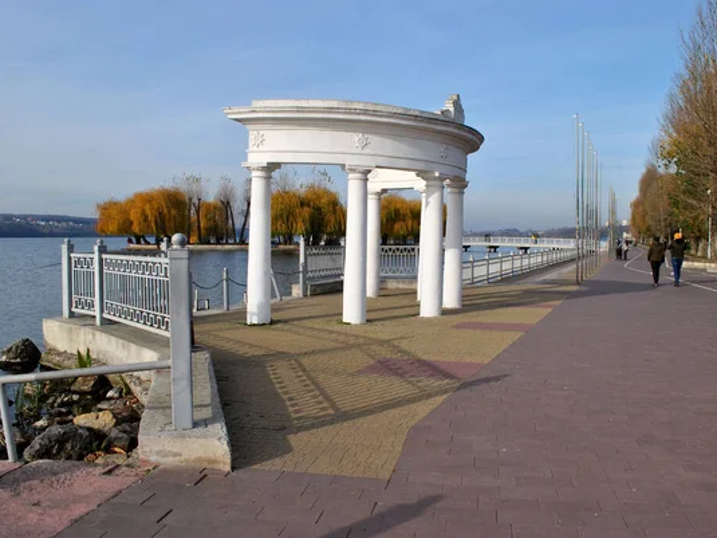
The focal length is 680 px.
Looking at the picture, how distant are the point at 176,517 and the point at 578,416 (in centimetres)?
413

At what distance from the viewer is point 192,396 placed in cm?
606

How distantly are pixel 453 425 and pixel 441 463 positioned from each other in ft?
3.41

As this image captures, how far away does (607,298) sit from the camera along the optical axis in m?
20.0

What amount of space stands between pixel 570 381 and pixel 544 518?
4231mm

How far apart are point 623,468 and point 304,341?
6671 millimetres

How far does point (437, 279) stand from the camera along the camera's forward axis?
48.4 feet

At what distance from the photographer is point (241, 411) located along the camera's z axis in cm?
696

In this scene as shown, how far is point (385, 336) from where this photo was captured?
39.5ft

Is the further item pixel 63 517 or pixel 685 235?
pixel 685 235

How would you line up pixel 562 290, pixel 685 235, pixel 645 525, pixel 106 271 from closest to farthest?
pixel 645 525, pixel 106 271, pixel 562 290, pixel 685 235

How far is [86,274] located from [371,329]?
16.9ft

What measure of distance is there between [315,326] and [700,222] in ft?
149

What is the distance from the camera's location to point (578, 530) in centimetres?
423

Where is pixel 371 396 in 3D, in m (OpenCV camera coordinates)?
(0.15, 1.43, 7.64)

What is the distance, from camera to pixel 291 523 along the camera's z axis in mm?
4336

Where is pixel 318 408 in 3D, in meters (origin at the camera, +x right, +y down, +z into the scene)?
(-0.42, 1.45, 7.11)

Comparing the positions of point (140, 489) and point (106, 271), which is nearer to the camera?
point (140, 489)

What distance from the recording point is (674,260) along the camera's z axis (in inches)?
982

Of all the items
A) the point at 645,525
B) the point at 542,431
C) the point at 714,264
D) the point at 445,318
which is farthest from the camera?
the point at 714,264

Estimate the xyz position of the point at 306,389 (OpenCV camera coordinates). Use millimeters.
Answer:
(-601, 1389, 7877)

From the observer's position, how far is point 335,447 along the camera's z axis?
5.85 meters
